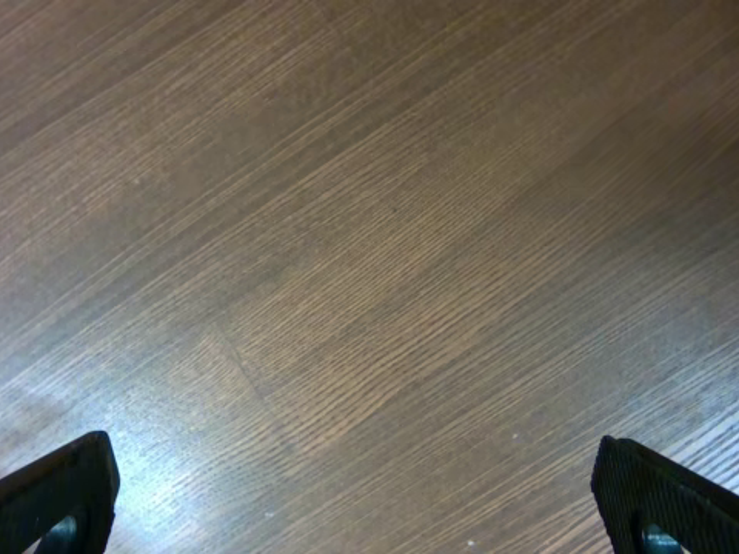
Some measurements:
At what distance from the camera does the spot at (678, 336) appear? A rough figure will do. Reply in plain English.
=> The spot at (678, 336) sits about 29 cm away.
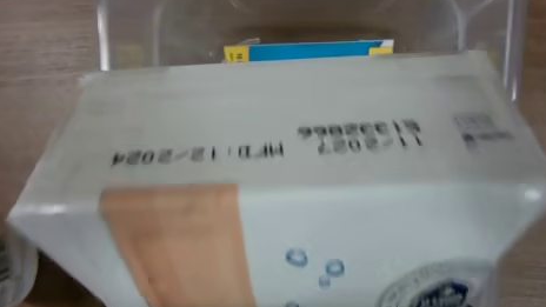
At what distance from the camera does the spot at (41, 112) appear? A rough figure will do. Reply in plain English.
=> The spot at (41, 112) sits about 24 cm away.
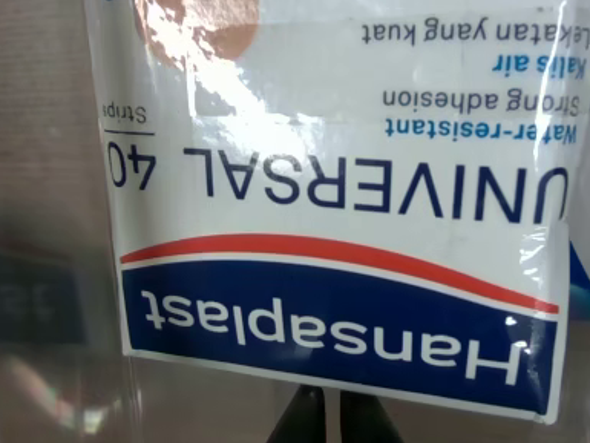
At what distance from the camera does the spot at (532, 295) appear? A rough figure will do. Reply in plain English.
=> The spot at (532, 295) sits about 7 cm away.
